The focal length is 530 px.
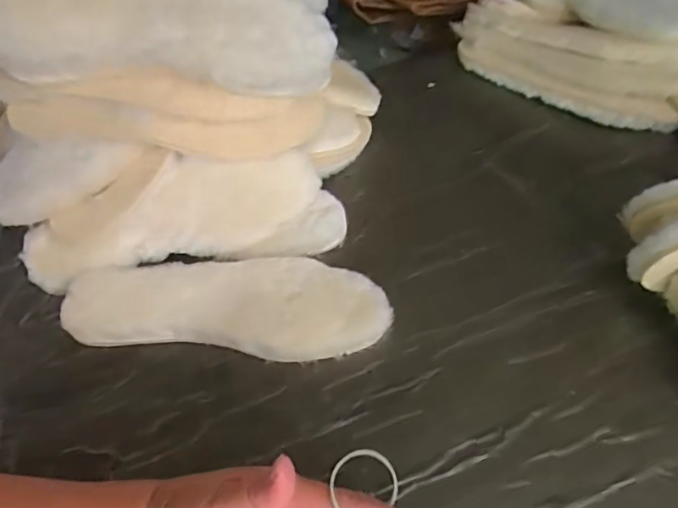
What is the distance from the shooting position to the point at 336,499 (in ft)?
1.017

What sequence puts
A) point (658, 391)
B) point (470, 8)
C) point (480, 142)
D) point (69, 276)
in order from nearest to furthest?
point (658, 391) → point (69, 276) → point (480, 142) → point (470, 8)

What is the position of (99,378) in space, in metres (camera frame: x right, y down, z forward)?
(-0.201, 0.104, 0.441)

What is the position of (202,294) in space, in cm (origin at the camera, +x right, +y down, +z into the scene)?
(-11.8, 3.5, 45.5)

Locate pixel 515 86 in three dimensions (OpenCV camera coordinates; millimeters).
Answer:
(209, -198, 622)

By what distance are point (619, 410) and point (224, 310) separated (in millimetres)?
322

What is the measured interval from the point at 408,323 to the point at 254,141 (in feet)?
0.698

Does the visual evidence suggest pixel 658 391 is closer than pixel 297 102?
Yes

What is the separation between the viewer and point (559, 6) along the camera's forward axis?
629 mm

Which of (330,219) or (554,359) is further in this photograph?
(330,219)

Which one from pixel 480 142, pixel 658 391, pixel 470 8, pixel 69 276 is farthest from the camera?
pixel 470 8

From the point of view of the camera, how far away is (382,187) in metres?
0.559

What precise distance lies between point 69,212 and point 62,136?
65 mm

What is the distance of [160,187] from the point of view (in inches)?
18.42

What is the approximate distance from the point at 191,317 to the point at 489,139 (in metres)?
0.366

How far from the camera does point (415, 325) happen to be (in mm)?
454

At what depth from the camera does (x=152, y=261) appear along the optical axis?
48.7 cm

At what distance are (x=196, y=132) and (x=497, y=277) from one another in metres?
0.296

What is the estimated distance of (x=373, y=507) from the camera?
31.1cm

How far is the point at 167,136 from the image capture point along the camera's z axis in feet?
1.472

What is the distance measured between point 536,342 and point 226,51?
0.347 m

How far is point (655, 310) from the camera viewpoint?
44.1cm

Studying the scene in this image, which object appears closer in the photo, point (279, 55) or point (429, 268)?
point (279, 55)
